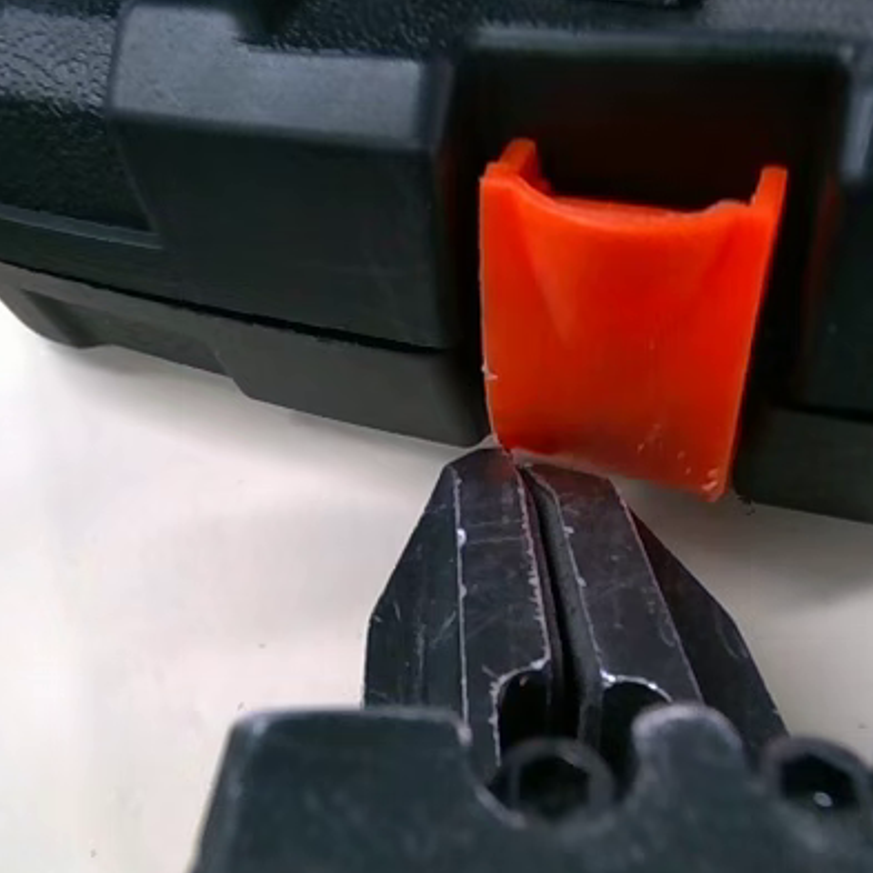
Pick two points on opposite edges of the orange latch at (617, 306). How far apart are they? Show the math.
True size ≈ 2.7 cm
Edge pixels: (480, 278), (754, 334)
Apparent size = √((754 - 480)² + (334 - 278)²) = 280 px
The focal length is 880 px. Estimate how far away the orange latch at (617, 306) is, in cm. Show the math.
Distance from the camera = focal length · true size / apparent size = 880 · 2.7 / 280 = 8.5 cm
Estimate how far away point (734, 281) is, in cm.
7.7
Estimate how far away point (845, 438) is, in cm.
9.0
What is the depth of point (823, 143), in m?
0.07
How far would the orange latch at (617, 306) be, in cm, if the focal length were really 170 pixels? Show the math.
Distance from the camera = focal length · true size / apparent size = 170 · 2.7 / 280 = 1.6 cm
